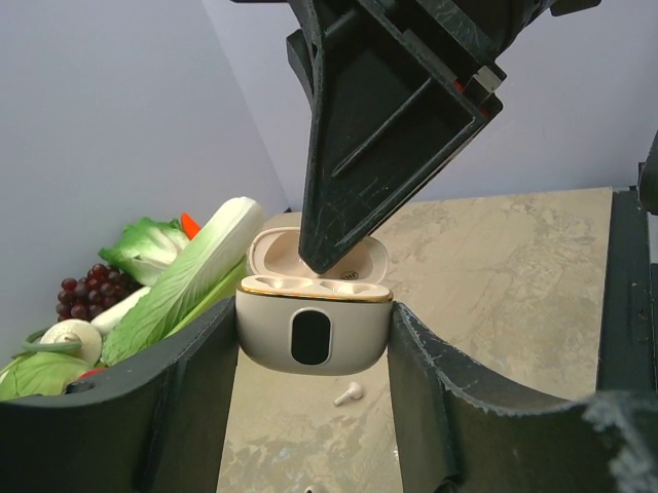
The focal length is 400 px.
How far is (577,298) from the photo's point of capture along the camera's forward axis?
1.378 feet

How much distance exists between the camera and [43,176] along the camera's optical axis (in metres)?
0.614

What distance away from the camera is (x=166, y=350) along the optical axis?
9.5cm

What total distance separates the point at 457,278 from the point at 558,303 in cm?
12.6

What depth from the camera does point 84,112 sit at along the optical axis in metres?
0.659

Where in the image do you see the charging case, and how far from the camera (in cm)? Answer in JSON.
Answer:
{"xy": [314, 333], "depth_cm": 12.8}

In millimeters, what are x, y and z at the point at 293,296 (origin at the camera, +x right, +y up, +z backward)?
(-13, -15, -127)

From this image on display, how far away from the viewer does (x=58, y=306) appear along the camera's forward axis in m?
0.594

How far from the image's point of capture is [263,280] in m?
0.136

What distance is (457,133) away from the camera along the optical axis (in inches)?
5.61

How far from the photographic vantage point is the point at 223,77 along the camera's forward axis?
34.73 inches

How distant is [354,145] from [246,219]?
1.515 feet

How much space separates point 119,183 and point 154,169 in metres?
0.073

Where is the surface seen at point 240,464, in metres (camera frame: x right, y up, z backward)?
(-0.091, -0.205, -0.379)

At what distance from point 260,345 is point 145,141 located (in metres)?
0.735

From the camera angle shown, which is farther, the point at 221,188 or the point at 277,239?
the point at 221,188

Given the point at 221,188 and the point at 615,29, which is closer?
the point at 615,29

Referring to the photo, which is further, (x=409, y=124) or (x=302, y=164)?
(x=302, y=164)
